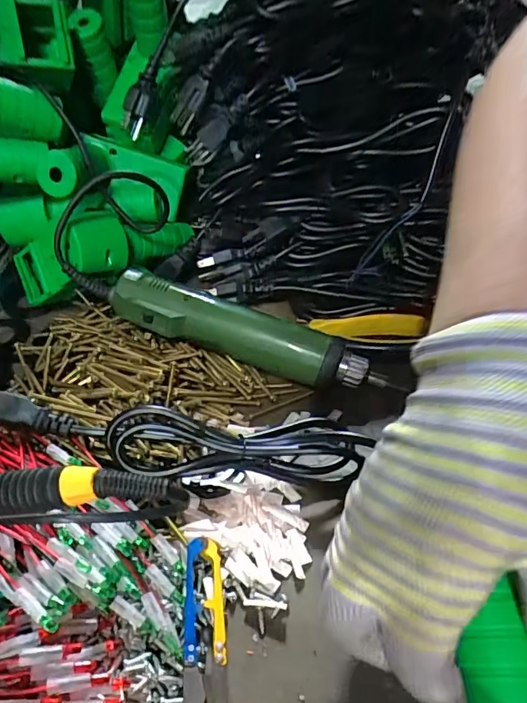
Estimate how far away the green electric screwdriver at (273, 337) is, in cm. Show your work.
Edge pixels: (111, 291), (404, 389)
Physical span across the line of sight ≈ 23.6 cm
Apparent span = √((404 - 111)² + (389 - 291)²) = 309 px
Focal length ≈ 480 px
Depth = focal length · physical span / apparent span = 480 · 23.6 / 309 = 36.7 cm
